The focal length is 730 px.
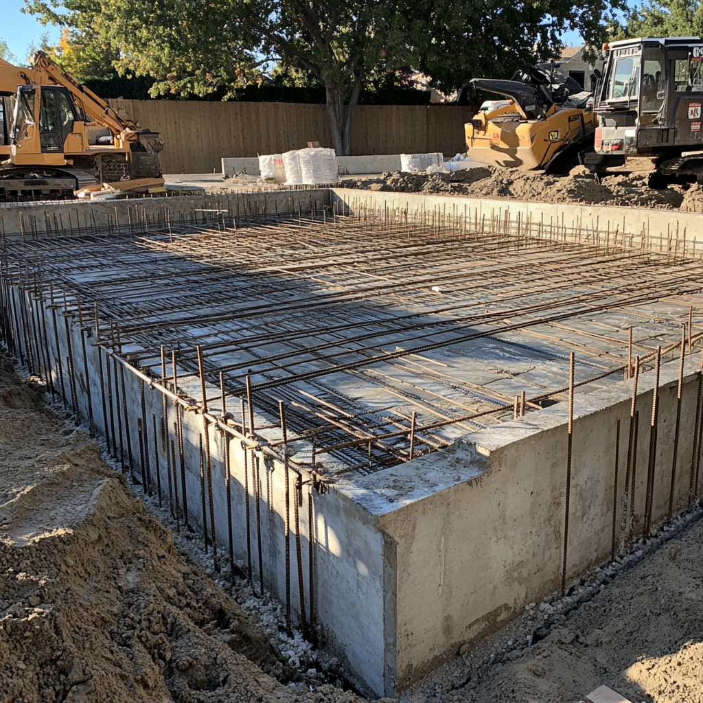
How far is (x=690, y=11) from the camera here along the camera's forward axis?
26391 mm

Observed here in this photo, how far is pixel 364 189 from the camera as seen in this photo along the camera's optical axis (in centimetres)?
1413

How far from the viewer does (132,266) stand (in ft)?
28.2

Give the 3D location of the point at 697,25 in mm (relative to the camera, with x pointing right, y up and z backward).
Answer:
(12012, 11321, -25359)

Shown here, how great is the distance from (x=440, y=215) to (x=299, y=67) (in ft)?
46.5

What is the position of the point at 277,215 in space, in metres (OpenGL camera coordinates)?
(-1.36, 2.47, -13.29)

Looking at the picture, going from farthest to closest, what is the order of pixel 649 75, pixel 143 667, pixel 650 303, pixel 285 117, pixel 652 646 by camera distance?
pixel 285 117 > pixel 649 75 > pixel 650 303 > pixel 652 646 > pixel 143 667

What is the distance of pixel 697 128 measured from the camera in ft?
38.5

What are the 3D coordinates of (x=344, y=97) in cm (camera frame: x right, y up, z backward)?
(-22, 841, -2420)

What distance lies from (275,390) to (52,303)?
7.98 ft

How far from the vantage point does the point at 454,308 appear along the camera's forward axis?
21.3 feet

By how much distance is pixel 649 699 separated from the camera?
2660 mm

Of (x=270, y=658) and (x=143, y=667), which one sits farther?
(x=270, y=658)

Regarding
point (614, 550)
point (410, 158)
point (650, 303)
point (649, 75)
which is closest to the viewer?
point (614, 550)

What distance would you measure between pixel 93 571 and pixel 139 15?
67.2 feet

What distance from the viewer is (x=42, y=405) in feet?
18.8

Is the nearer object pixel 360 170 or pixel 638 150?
pixel 638 150

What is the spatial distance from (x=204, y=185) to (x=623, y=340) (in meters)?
14.5

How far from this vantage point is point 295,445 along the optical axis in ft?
11.9

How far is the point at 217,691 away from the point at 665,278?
6327mm

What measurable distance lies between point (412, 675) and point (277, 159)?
53.6 ft

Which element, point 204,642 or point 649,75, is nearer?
point 204,642

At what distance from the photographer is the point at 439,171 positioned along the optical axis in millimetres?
18109
